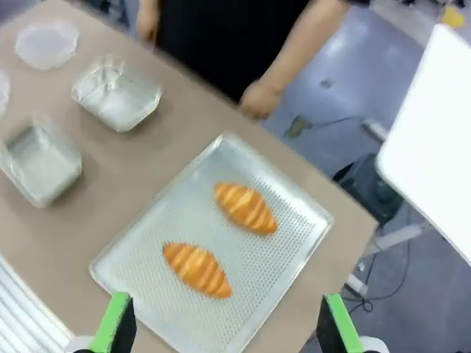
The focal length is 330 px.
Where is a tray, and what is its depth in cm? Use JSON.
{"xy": [286, 253], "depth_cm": 64.7}
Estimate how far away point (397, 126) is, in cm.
85.5
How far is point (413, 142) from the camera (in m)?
0.846
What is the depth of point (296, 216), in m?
0.682
